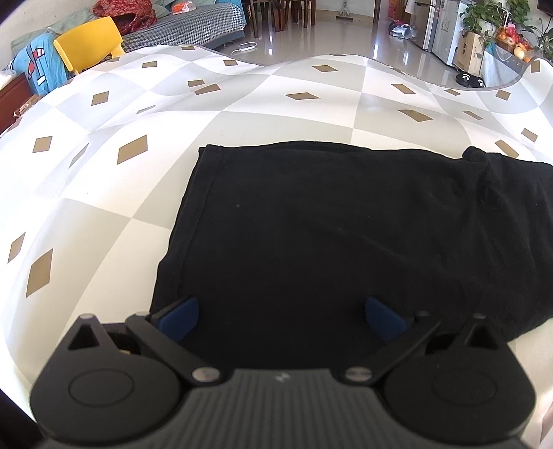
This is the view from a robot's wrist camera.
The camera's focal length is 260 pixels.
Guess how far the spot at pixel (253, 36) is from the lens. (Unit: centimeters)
172.7 cm
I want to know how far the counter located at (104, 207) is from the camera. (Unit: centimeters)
21.7 cm
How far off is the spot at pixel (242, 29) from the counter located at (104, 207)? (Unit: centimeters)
215.7 cm
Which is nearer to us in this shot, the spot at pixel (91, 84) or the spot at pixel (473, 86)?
The spot at pixel (91, 84)
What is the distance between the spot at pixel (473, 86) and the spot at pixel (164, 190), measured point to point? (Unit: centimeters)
204.3 cm
